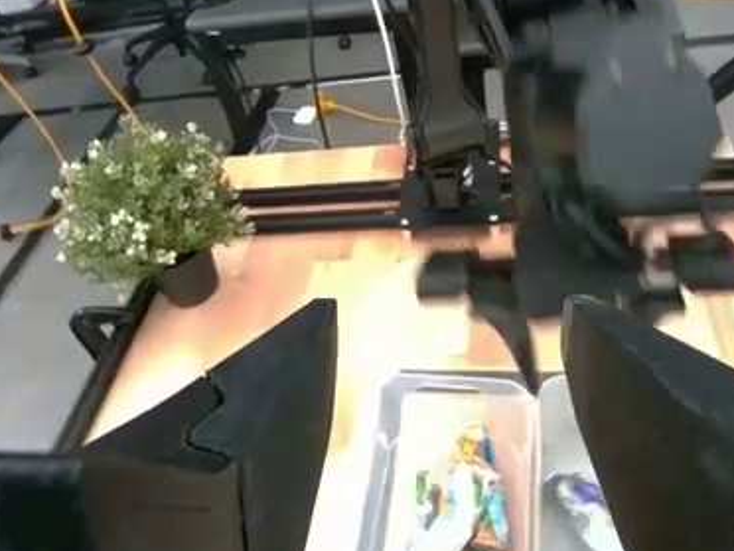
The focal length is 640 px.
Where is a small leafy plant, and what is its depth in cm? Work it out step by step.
Pixel: (152, 210)
Edge pixels: (60, 237), (220, 159)
Size in the image = sqrt((220 - 60)^2 + (237 - 159)^2) = 178 px
Physical size: about 18.3 cm
Depth = focal length * physical size / size in the image = 640 * 18.3 / 178 = 65.8 cm
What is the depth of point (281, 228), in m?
0.849
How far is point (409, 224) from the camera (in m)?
0.787
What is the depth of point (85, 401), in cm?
67.3
